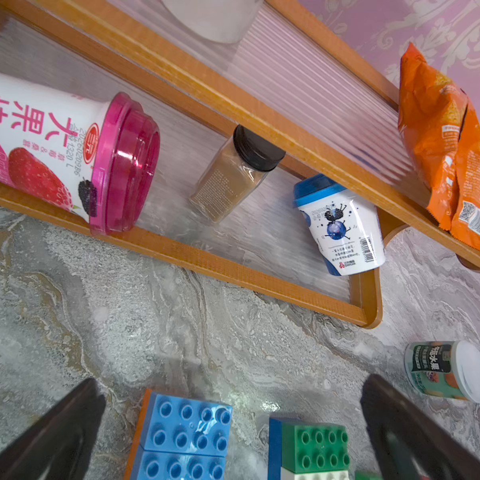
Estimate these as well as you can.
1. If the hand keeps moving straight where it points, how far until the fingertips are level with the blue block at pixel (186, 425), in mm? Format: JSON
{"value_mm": 55}
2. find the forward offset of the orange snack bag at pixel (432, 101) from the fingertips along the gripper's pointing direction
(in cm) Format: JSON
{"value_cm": 17.9}
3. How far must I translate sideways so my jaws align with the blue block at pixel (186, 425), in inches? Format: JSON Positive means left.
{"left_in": 1.3}
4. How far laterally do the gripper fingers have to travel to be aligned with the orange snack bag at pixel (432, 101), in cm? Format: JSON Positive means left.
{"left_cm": -16.1}
